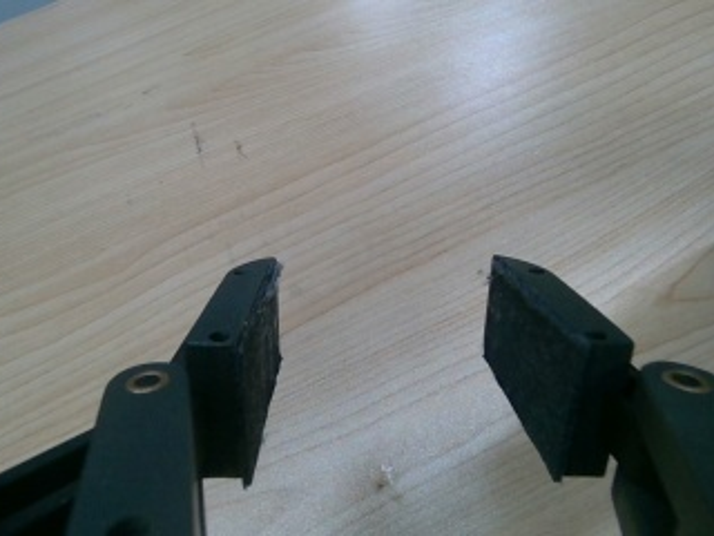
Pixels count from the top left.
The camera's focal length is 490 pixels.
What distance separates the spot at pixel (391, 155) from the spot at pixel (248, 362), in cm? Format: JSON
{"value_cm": 17.3}
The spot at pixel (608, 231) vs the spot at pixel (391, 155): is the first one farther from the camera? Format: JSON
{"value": false}
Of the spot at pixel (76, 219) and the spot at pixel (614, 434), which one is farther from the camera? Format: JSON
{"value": "spot at pixel (76, 219)"}
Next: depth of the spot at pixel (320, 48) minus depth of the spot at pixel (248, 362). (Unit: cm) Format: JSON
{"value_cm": 22.0}
